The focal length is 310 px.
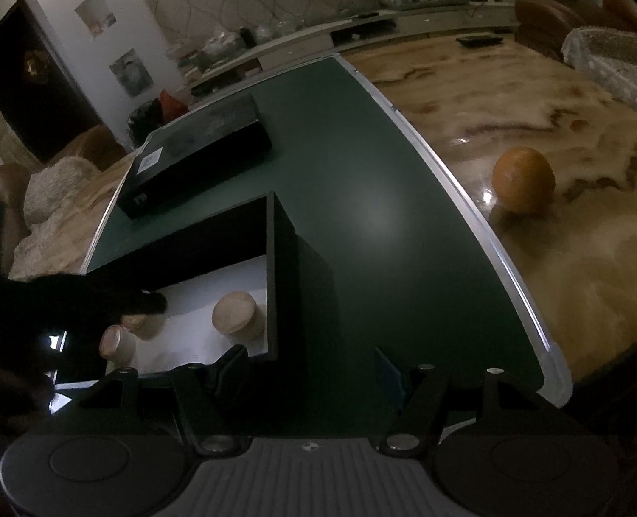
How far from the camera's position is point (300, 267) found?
29.1 centimetres

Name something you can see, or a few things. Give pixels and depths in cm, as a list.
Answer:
- remote (479, 39): 57.6 cm
- closed black box (195, 154): 42.8 cm
- wood-lidded jar (235, 313): 24.4 cm
- orange (523, 181): 23.0 cm
- green mat (377, 205): 30.8 cm
- held jar (114, 342): 26.9 cm

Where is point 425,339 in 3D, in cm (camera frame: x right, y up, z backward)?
(7.7, -5.7, -21.3)

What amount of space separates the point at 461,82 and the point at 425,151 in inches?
10.46

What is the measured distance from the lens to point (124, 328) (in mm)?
291

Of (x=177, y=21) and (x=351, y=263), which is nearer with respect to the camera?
(x=351, y=263)

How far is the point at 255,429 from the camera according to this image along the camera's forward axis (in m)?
0.206

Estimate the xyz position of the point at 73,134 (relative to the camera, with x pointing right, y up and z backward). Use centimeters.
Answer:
(-195.7, 103.9, -184.6)

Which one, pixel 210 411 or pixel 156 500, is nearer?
pixel 156 500

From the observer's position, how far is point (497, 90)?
41.9cm

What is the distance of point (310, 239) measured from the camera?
0.308 metres

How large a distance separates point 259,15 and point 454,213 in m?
2.086

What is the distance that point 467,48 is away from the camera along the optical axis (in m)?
0.576

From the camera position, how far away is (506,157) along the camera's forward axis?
245mm

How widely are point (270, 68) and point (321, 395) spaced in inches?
77.08

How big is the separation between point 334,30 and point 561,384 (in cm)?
201.1

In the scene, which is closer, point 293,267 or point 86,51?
point 293,267

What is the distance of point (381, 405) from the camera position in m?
0.194
